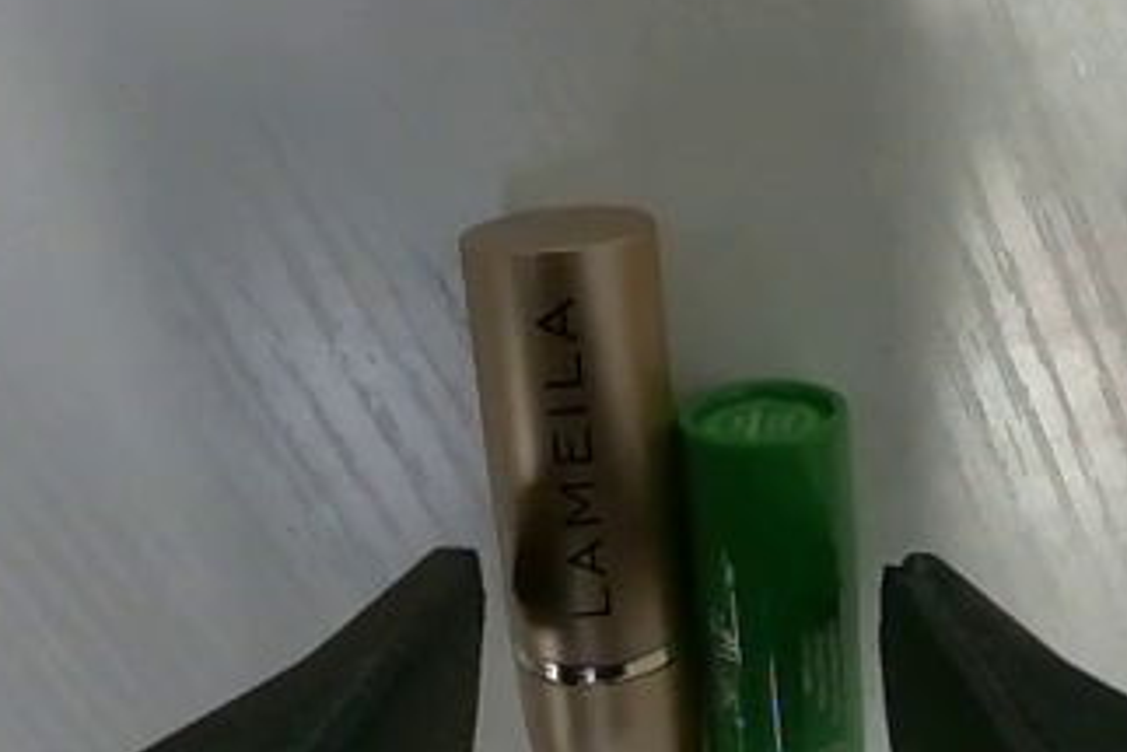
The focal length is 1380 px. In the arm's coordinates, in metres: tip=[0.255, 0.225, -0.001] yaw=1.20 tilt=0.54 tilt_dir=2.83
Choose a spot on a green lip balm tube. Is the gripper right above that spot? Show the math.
Green lip balm tube: pixel (761, 442)
Spot straight below the gripper: (678, 580)
Error right in the picture ~ 0.009 m
Error up in the picture ~ 0.018 m
Picture right, in the arm's axes = (cos(yaw), sin(yaw)) = (cos(1.20), sin(1.20)) = (0.362, 0.932)
Picture up, in the arm's axes = (-sin(yaw), cos(yaw)) = (-0.932, 0.362)
Move = error right * picture right + error up * picture up = 0.009 * (0.362, 0.932) + 0.018 * (-0.932, 0.362) = (-0.014, 0.015) m
Goal = tip + move = (0.255, 0.225) + (-0.014, 0.015) = (0.241, 0.240) m
Length of the move = sqrt((-0.014)**2 + 0.015**2) = 0.021 m
Lined up (within 0.02 m)? 0.021 >= 0.02, so no
